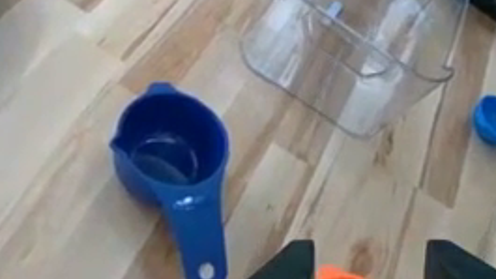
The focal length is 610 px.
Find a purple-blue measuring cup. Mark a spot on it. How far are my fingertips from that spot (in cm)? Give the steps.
Where the fingertips would meet: at (378, 270), depth: about 11.0 cm
Purple-blue measuring cup: at (171, 150), depth: about 45.3 cm
Forward = object depth - fingertip depth = 45.3 - 11.0 = 34.3 cm
Right of the fingertips: about -12.2 cm
Down from the fingertips: about -2.9 cm
Total distance = sqrt(forward^2 + right^2 + down^2) = sqrt(34.3^2 + (-12.2)^2 + (-2.9)^2) = 36.5 cm
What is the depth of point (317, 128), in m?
0.54
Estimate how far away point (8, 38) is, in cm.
44.5
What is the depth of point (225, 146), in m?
0.43
